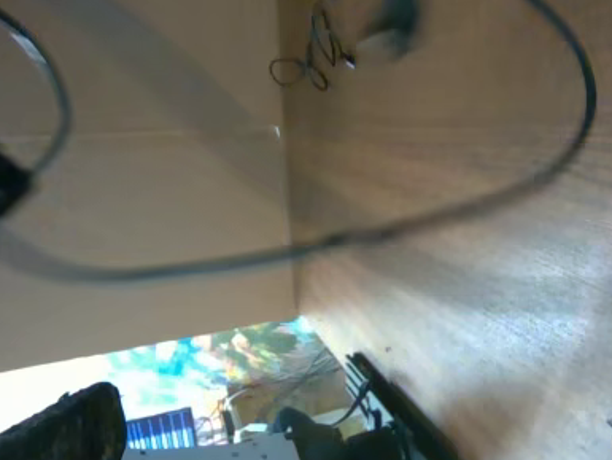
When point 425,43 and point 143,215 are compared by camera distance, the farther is point 143,215.
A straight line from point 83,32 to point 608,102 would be 87.0 centimeters long.
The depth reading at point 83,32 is 91.7 centimeters.
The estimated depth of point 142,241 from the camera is 102.1 centimeters.
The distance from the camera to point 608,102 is 29.8 centimeters.
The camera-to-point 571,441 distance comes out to 36.7 centimeters.
